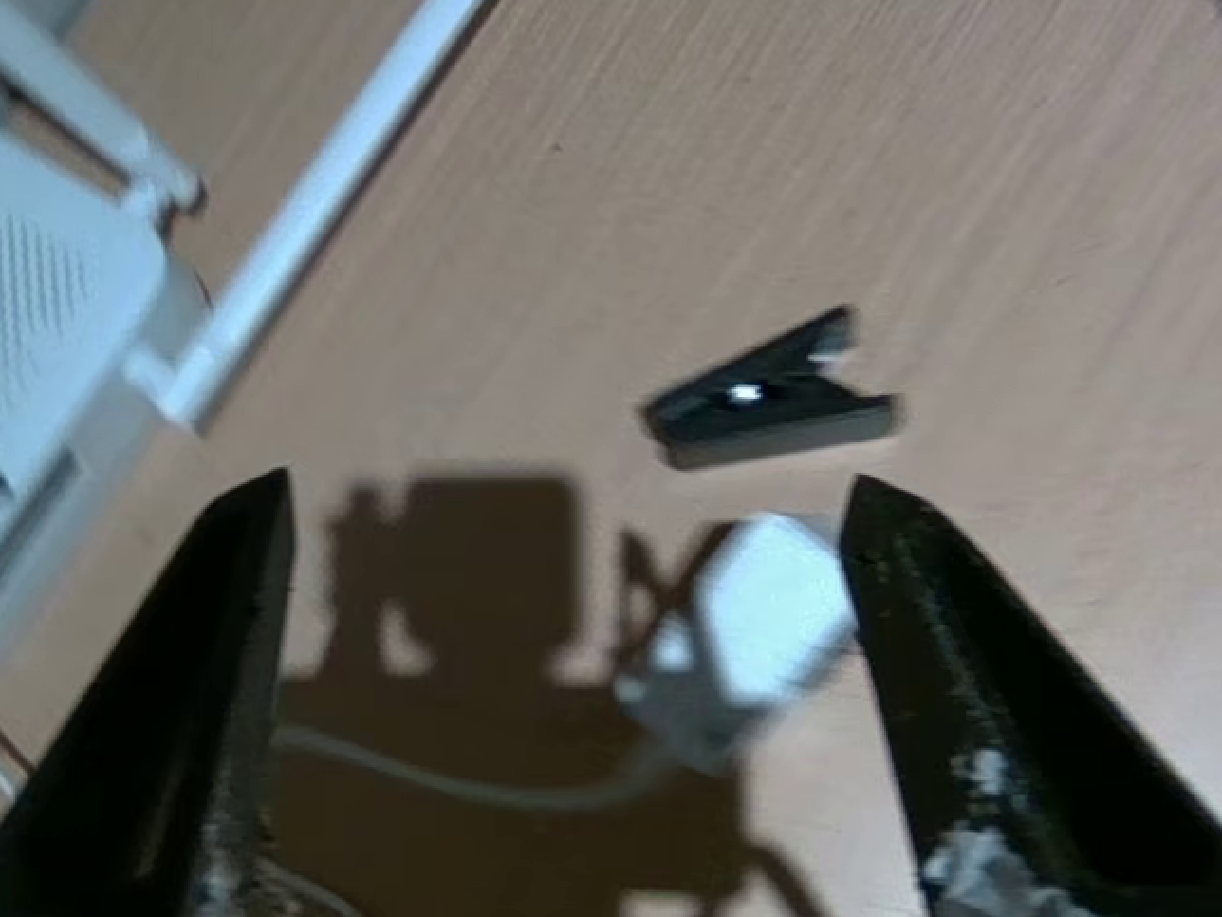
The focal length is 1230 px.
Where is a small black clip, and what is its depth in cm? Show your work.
Position in the image: (756, 409)
Edge pixels: (742, 355), (790, 452)
Size in the image = √((790 − 742)² + (452 − 355)²) = 108 px
True size ≈ 2.8 cm
Depth = focal length × true size ÷ size in the image = 1230 × 2.8 ÷ 108 = 31.9 cm
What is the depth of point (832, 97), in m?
0.348
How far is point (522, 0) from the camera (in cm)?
38.4
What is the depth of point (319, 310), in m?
0.380
